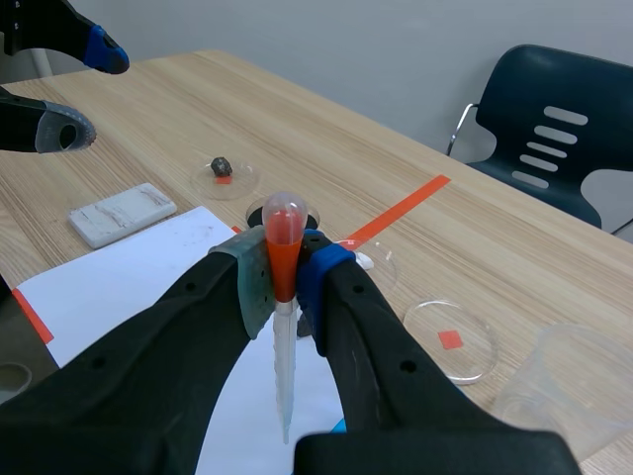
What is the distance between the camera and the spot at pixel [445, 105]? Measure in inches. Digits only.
48.6

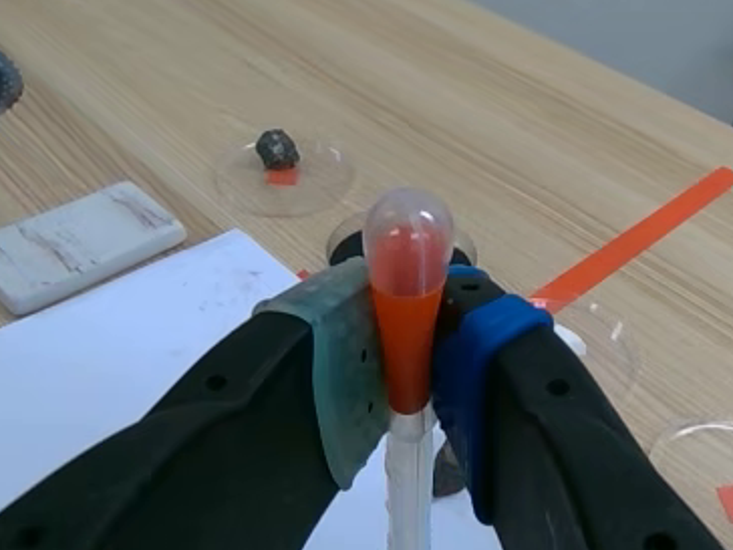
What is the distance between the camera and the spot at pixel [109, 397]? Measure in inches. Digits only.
15.9

